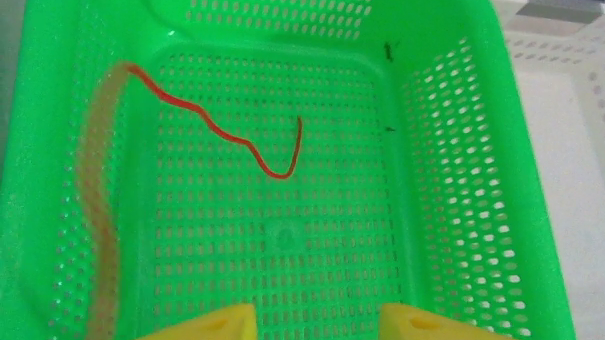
Q: Does the right half of the photo contain less or more of the white basket at pixel x=574, y=49 than the left half?
A: more
Q: Laying a cloth over one half of the frame, right or left, which half leaves the part of the white basket at pixel x=574, y=49 covered?
A: right
